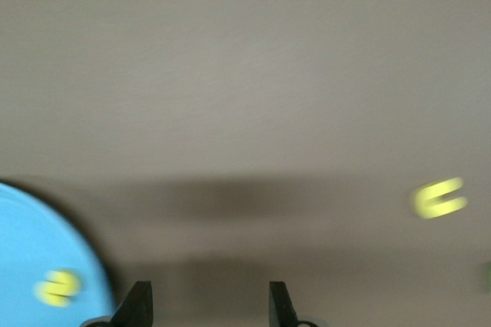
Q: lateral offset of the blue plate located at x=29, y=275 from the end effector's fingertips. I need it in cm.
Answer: 13.1 cm left
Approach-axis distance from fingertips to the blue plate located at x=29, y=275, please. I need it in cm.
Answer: about 6.4 cm
